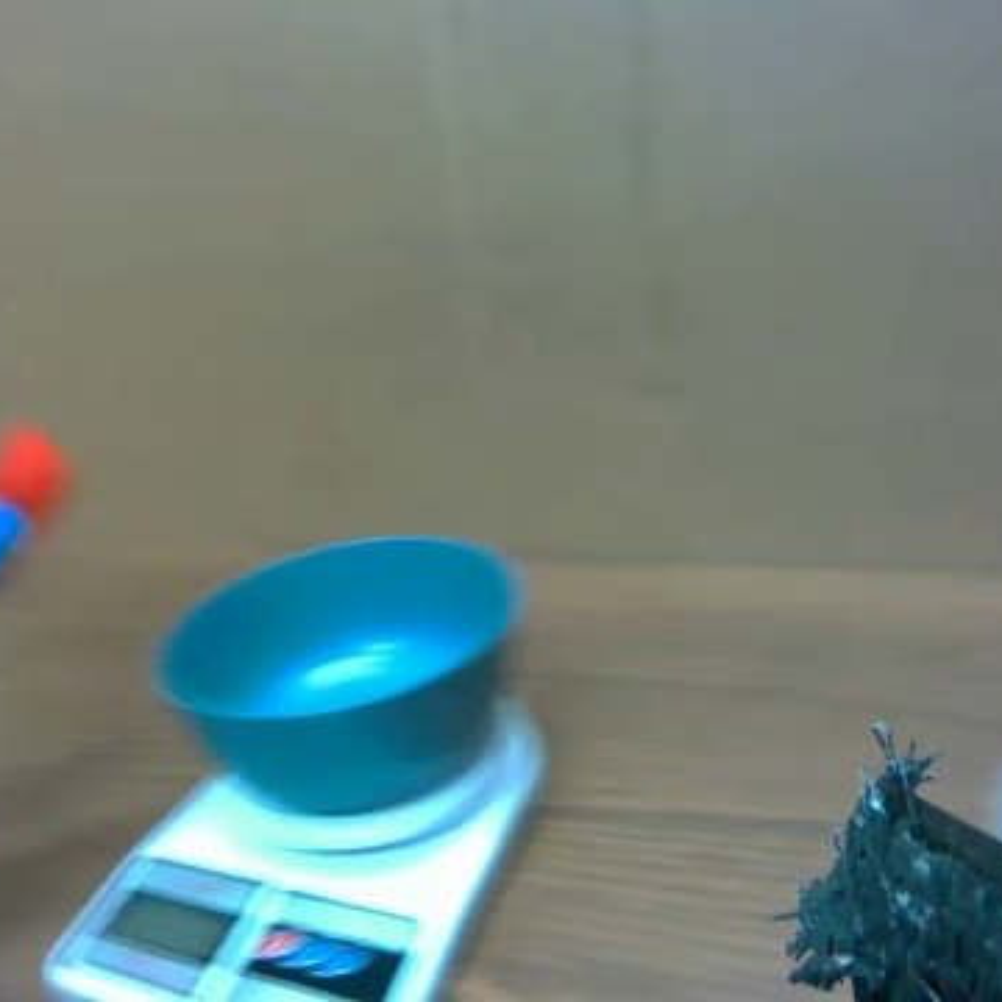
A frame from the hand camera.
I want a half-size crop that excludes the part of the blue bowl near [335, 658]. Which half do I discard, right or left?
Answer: Left.
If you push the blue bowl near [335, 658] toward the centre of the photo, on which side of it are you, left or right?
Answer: Left.
